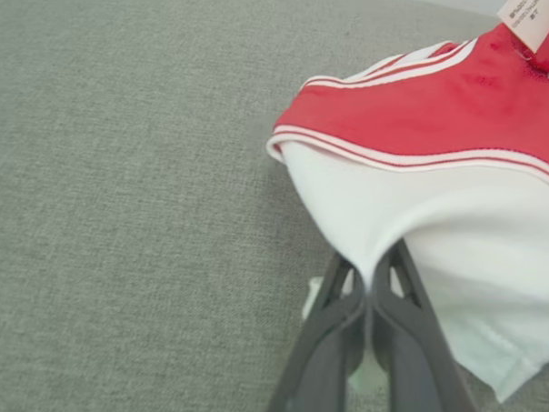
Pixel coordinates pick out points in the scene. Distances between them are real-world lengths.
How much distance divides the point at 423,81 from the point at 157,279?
0.144 meters

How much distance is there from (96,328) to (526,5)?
25.7 centimetres

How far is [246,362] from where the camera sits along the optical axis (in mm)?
142

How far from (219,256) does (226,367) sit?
4.2 cm

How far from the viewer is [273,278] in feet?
0.530

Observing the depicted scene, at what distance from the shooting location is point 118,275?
0.162 m

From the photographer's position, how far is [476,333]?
0.415 feet

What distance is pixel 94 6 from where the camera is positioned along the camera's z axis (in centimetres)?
29.7

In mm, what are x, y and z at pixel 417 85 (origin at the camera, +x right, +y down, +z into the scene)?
(65, -56, 197)

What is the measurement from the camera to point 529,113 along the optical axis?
0.629 ft

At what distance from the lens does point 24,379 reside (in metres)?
0.141

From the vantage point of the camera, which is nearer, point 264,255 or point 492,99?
point 264,255

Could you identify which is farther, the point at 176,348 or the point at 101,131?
the point at 101,131

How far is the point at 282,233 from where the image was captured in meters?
0.174

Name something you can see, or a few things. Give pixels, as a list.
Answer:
- garment (508, 138)

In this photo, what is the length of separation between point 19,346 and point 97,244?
0.132 feet

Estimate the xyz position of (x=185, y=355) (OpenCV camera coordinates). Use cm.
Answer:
(-2.8, 4.7, 14.4)
